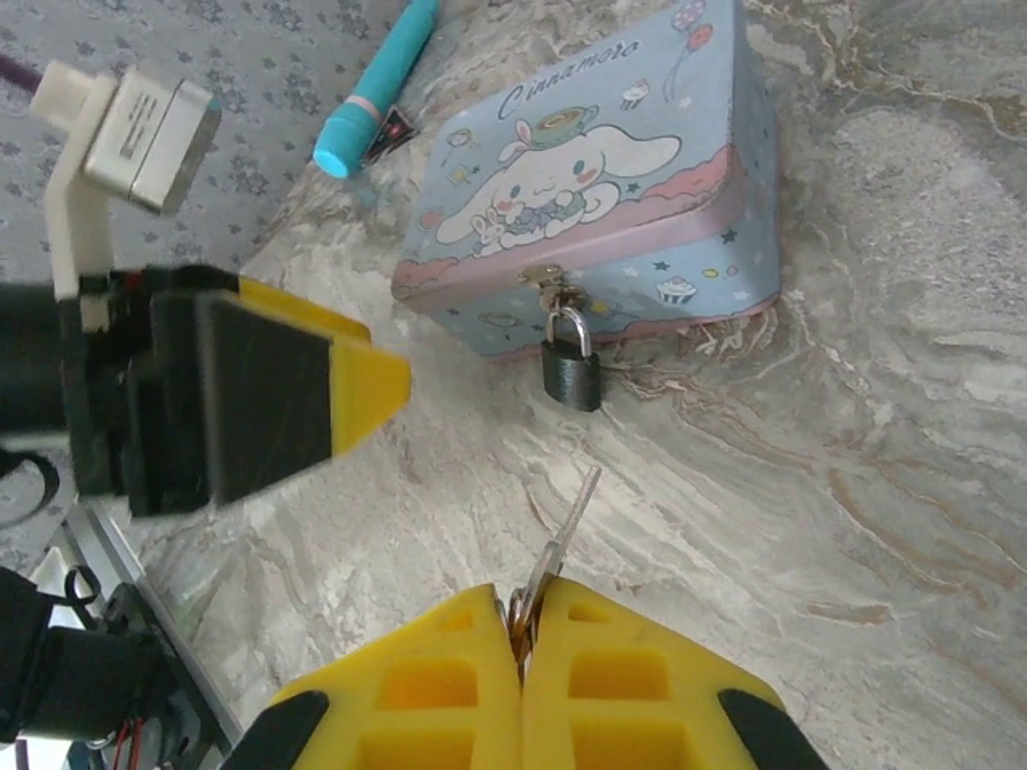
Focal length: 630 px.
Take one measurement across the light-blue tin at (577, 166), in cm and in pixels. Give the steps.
Physical size ≈ 14.1 cm
Edges: (564, 62), (600, 340)
Size in the image = √((600 − 564)² + (340 − 62)²) = 280 px
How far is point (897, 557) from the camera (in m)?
0.20
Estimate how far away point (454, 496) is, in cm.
33.2
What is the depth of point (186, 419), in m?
0.17
